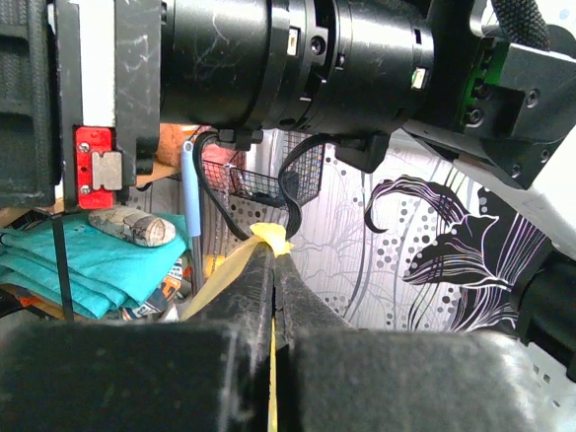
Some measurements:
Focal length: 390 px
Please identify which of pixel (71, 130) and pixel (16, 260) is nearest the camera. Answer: Pixel (71, 130).
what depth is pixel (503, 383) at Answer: 0.033 m.
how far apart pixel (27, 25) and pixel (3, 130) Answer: 0.027 m.
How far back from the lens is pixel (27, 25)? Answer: 0.083 m.
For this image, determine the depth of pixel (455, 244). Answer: 0.720 m.
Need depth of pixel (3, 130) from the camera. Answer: 0.093 m.
